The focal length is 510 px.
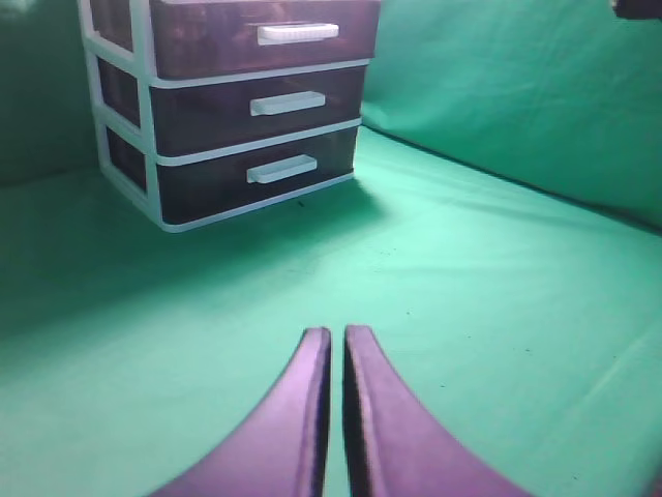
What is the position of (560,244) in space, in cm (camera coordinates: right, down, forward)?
(32.2, 1.9, 72.0)

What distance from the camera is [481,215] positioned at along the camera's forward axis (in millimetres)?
779

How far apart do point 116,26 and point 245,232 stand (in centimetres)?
29.4

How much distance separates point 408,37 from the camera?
96.4cm

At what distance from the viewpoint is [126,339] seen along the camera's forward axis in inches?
19.34

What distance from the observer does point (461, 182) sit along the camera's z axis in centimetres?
88.0

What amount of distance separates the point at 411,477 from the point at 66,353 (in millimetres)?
483

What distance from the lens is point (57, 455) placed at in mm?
382

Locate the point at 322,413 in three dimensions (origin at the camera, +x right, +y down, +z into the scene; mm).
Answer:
(-1, 30, 83)

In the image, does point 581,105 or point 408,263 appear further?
point 581,105

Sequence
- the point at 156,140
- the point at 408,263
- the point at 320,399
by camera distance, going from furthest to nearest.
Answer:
the point at 408,263
the point at 156,140
the point at 320,399

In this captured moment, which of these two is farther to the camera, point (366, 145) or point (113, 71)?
point (366, 145)

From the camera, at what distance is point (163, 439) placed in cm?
40.2

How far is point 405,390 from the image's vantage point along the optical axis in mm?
90

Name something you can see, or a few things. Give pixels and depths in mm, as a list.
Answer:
- cabinet [125,115]: 672 mm

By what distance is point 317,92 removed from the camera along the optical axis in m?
0.722

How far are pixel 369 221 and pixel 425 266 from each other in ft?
0.417

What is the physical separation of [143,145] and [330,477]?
444mm
